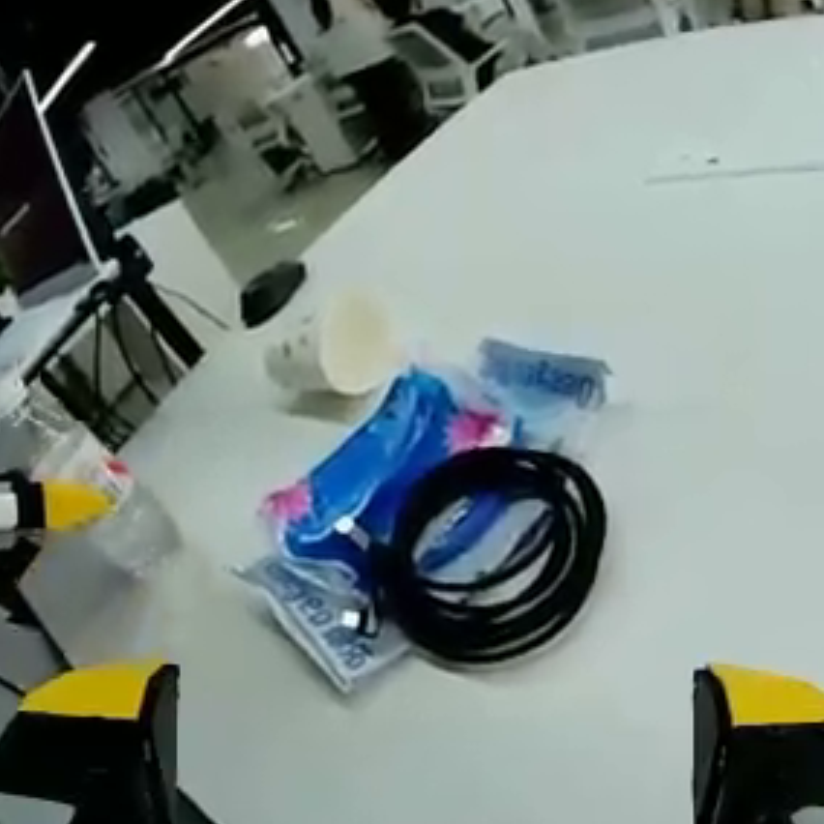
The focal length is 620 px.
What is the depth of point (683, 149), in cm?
53.1
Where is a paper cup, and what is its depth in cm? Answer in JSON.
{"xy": [335, 349], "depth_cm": 43.3}
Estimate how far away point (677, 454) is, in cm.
28.4
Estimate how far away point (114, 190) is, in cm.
430.9
